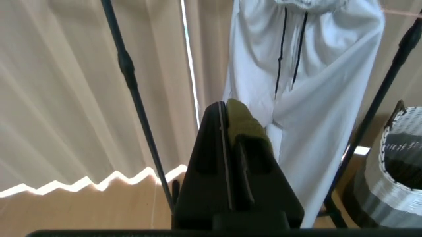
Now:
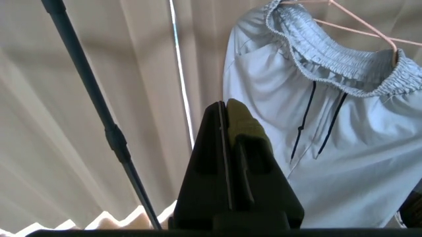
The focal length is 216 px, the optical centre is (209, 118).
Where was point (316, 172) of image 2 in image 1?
[293, 104]
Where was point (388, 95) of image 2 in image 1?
[335, 8]
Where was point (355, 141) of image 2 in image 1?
[319, 63]
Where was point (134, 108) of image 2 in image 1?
[146, 65]
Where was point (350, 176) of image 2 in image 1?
[318, 100]
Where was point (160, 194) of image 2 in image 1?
[167, 156]
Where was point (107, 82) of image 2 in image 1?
[124, 36]
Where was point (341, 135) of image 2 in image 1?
[310, 60]
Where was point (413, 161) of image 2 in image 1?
[357, 67]
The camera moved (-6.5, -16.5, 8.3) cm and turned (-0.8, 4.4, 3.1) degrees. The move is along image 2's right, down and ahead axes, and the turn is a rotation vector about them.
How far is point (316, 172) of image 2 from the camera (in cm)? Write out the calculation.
Match in image 1: (293, 104)
Lens distortion: small
Corrected for the turn = (293, 104) rotated by (0.8, -4.4, -3.1) degrees = (274, 97)
Parallax in y = 97 - 172 = -75 px
Pixels from centre = 97 - 118 = -21 px
Depth = (focal length * move down - pixels from centre * move ahead) / parallax = (216 * (-16.5) - (-21) * 8.3) / (-75) = (-3564 - (-174.3)) / (-75) = -3389.7 / (-75) = 45.2 cm
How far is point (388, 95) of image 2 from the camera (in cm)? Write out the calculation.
Match in image 1: (335, 8)
Lens distortion: small
Corrected for the turn = (335, 8) rotated by (0.8, -4.4, -3.1) degrees = (309, 3)
Parallax in y = 3 - 95 = -92 px
Pixels from centre = 3 - 118 = -115 px
Depth = (focal length * move down - pixels from centre * move ahead) / parallax = (216 * (-16.5) - (-115) * 8.3) / (-92) = (-3564 - (-954.5)) / (-92) = -2609.5 / (-92) = 28.4 cm
